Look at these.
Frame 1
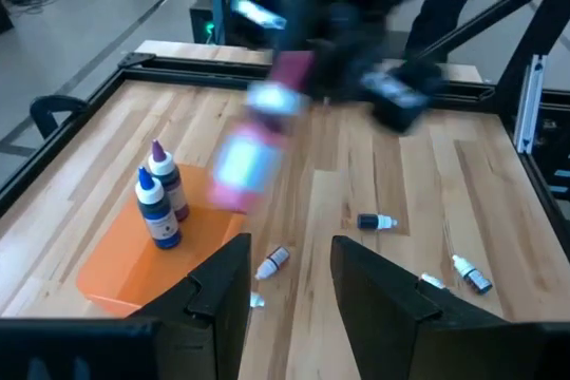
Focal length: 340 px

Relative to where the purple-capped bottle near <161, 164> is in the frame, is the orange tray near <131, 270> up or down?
down

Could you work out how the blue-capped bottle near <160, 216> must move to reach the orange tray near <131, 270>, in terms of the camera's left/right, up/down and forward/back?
left by 4.1 centimetres, down by 6.6 centimetres, forward by 2.3 centimetres

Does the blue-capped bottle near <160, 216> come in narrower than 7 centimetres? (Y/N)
Y

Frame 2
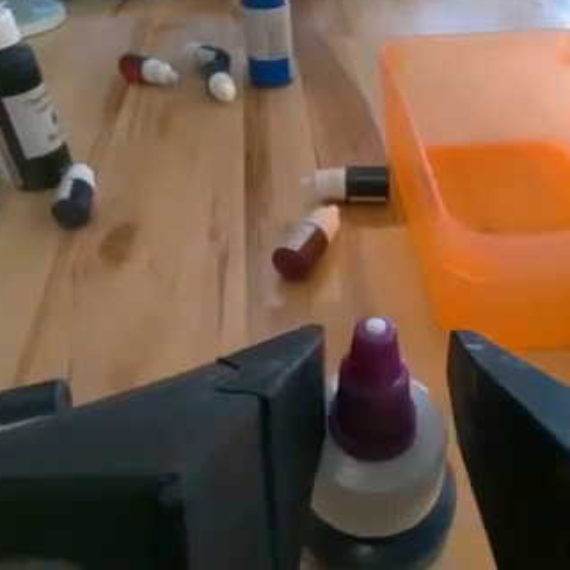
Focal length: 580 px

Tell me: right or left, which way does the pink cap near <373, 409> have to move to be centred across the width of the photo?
left

